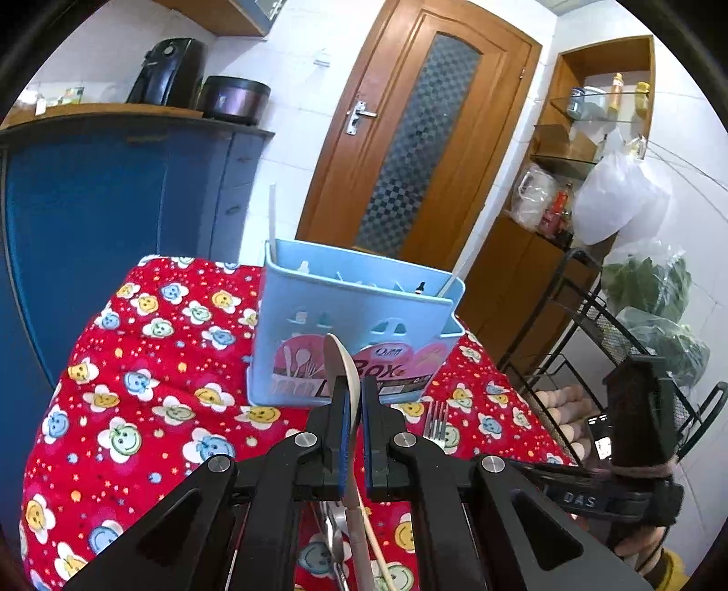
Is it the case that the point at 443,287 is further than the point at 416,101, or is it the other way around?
the point at 416,101

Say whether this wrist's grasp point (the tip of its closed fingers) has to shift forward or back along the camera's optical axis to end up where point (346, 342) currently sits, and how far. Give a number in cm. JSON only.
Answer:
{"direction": "forward", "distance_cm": 7.7}

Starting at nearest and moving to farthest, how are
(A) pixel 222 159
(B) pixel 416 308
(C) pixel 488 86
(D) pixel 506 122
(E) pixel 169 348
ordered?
(B) pixel 416 308 → (E) pixel 169 348 → (A) pixel 222 159 → (C) pixel 488 86 → (D) pixel 506 122

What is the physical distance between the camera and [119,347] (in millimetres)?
208

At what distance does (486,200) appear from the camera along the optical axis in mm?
1299

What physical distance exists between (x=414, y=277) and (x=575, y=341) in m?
0.630

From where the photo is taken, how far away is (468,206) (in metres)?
1.322

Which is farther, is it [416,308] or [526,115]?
[526,115]

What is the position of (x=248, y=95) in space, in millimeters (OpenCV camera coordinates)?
(-439, -866, 812)

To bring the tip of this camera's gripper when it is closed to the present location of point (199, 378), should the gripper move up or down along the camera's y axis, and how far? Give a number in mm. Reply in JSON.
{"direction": "down", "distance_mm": 29}

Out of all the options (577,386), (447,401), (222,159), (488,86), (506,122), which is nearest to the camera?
(447,401)

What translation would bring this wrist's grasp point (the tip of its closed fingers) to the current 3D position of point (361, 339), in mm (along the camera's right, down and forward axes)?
(3, -14, 80)

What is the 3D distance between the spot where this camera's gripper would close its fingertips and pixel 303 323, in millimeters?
77

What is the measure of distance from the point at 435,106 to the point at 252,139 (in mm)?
865

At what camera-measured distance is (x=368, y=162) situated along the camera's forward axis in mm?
1208

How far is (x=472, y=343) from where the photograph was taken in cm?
46.0

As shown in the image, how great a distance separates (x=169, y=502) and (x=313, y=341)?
159 mm

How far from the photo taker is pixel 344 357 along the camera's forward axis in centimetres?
11.9

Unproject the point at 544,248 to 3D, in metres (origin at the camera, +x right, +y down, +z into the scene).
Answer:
(0.687, -0.232, 0.857)

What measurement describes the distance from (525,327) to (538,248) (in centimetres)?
57.1

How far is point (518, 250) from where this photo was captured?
1011mm

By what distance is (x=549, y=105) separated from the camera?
2.840ft

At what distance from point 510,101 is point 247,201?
148.4 cm

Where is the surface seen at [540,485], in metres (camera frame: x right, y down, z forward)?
(0.106, 0.101, 0.115)

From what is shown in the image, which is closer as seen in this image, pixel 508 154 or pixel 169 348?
pixel 169 348

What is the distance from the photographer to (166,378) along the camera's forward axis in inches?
8.53

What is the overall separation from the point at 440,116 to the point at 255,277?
4.131 feet
